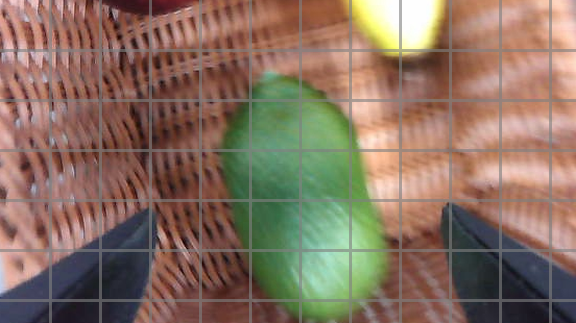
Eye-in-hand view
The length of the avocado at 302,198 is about 8.6 centimetres.
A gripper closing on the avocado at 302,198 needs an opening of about 4.7 centimetres.
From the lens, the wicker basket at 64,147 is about 16.4 centimetres away.
